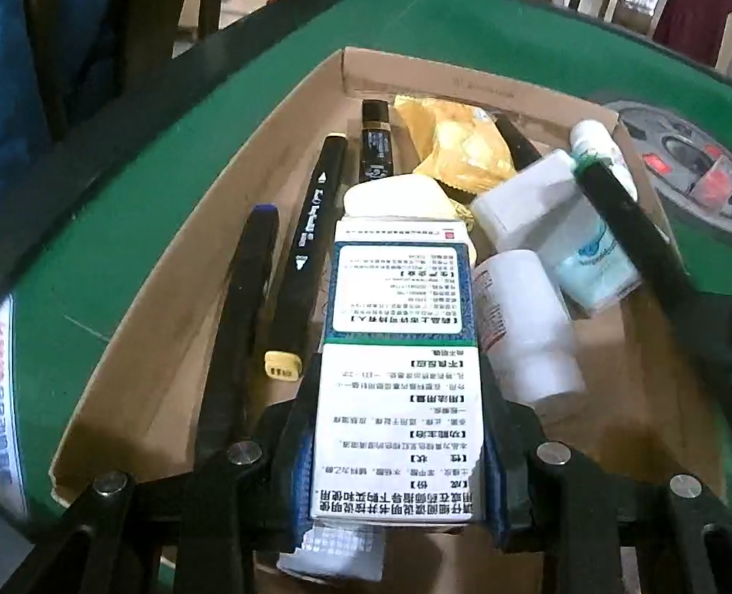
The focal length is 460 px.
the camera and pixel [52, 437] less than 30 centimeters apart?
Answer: yes
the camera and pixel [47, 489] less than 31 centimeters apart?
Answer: yes
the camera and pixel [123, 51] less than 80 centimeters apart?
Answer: yes
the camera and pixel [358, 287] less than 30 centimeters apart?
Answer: yes
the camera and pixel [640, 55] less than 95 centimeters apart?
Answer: yes
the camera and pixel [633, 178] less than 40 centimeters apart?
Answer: yes
